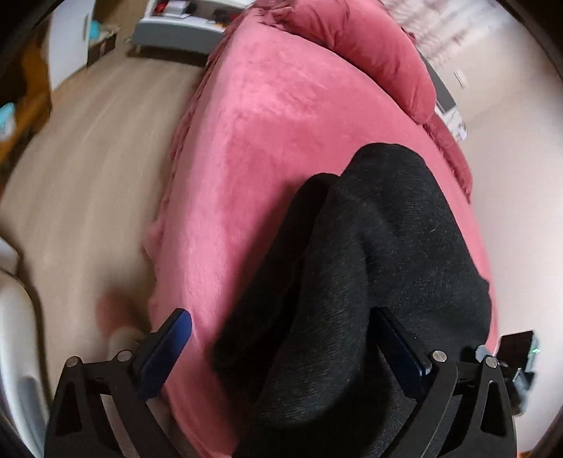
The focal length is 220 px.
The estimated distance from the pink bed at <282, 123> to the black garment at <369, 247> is 5.9 inches.
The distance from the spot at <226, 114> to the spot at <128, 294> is 18.9 inches.
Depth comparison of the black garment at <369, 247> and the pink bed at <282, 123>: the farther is the pink bed.
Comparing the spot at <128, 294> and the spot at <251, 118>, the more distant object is the spot at <128, 294>.
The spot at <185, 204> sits 5.5 inches from the camera.
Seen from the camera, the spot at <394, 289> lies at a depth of 4.7 inches.
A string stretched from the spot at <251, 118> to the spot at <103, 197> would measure 21.7 inches.
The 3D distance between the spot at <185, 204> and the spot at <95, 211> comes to 20.9 inches.
